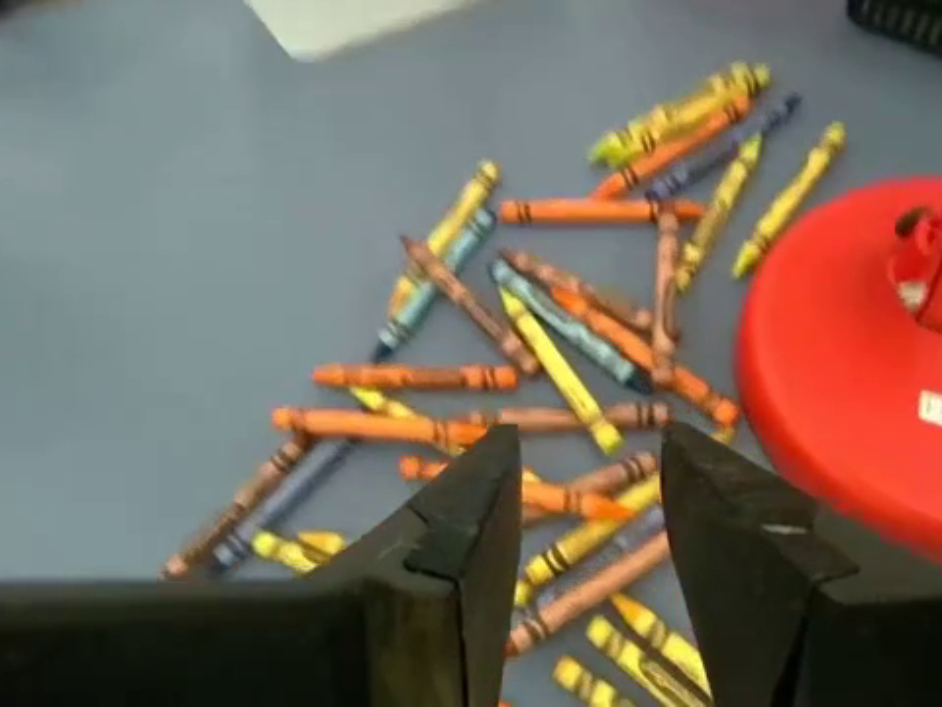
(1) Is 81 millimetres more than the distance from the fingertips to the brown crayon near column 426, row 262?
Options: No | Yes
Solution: No
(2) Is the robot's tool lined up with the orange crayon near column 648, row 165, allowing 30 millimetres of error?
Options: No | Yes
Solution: No
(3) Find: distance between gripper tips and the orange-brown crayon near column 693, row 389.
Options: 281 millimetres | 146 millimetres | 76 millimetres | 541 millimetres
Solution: 146 millimetres
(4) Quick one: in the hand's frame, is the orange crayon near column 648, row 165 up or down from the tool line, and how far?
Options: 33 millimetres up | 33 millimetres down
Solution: 33 millimetres up
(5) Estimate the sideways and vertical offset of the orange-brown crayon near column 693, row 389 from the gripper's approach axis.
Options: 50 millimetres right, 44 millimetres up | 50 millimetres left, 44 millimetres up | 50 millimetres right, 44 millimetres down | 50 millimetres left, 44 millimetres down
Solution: 50 millimetres right, 44 millimetres down
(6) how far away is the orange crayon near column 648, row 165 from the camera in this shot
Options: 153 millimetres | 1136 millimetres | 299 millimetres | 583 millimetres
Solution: 299 millimetres
